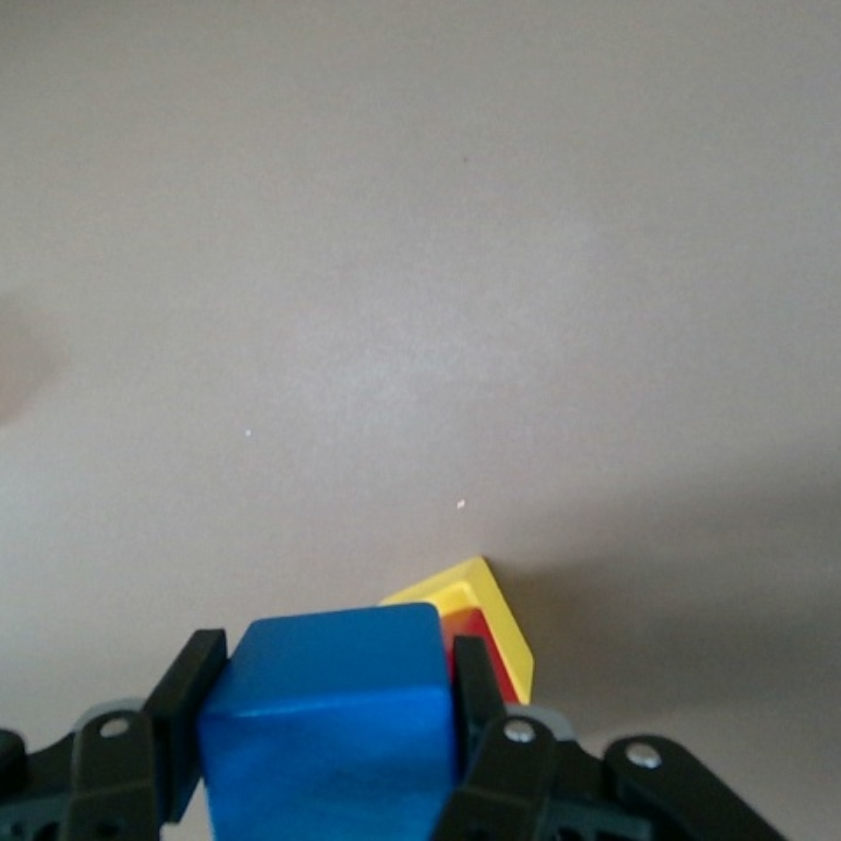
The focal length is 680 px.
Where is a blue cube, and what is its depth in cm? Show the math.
Location: (326, 717)
Edge pixels: (201, 739), (451, 719)
Span in pixels = √((451 - 201)² + (739 - 719)²) = 251 px
Physical span ≈ 4.6 cm
Distance = focal length × physical span / span in pixels = 680 × 4.6 / 251 = 12.5 cm
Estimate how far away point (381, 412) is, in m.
0.296
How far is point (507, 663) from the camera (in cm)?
23.8
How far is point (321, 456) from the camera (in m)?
0.303
